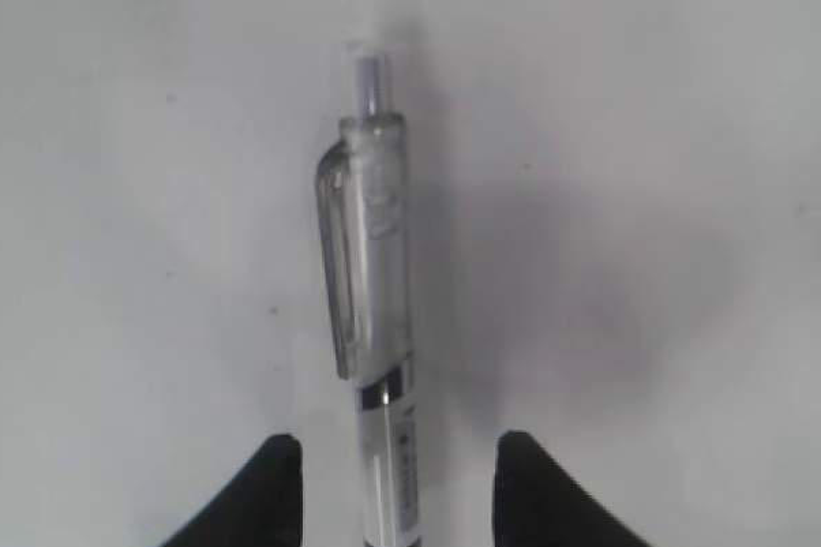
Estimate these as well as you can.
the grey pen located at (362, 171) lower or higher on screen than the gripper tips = higher
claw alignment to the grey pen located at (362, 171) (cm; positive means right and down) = -0.6, -5.3
